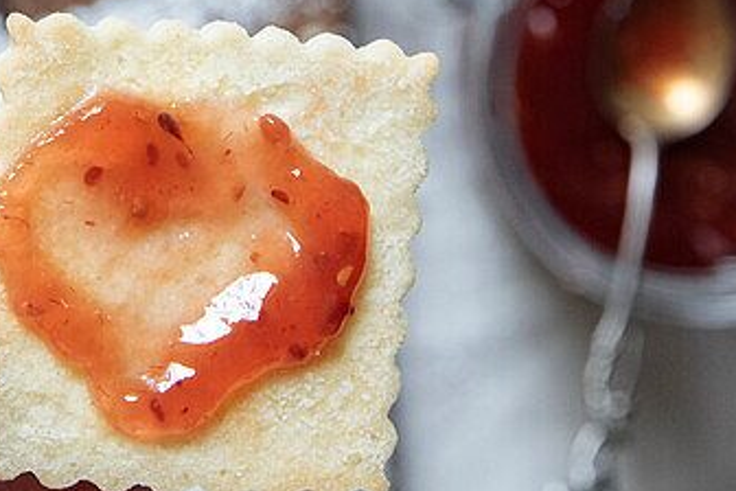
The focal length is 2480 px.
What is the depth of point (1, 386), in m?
0.290
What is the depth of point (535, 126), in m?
0.381
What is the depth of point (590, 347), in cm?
42.0
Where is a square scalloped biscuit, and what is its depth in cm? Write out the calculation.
Pixel: (292, 402)
Endpoints: (161, 489), (268, 27)
Apparent size = sqrt((268 - 161)**2 + (489 - 27)**2) = 474 px
Actual size ~ 5.6 cm
Distance = focal length * actual size / apparent size = 2480 * 5.6 / 474 = 29.3 cm
